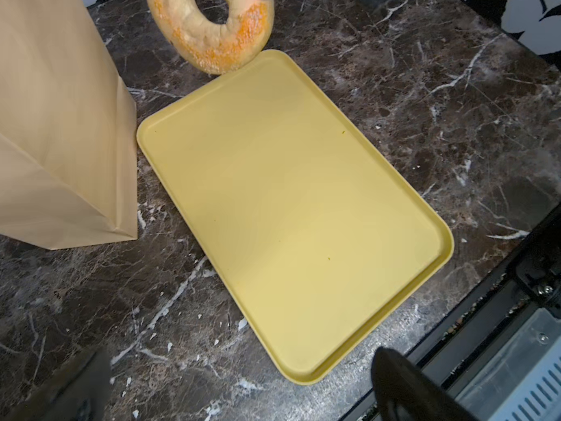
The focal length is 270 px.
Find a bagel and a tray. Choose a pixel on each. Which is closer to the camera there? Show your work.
Bagel: at (217, 46), depth ≈ 18.4 cm
Tray: at (322, 240), depth ≈ 35.6 cm
Comparison: 18.4 < 35.6
Closer: bagel
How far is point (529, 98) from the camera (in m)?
0.445
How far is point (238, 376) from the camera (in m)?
0.312
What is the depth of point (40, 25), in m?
0.208
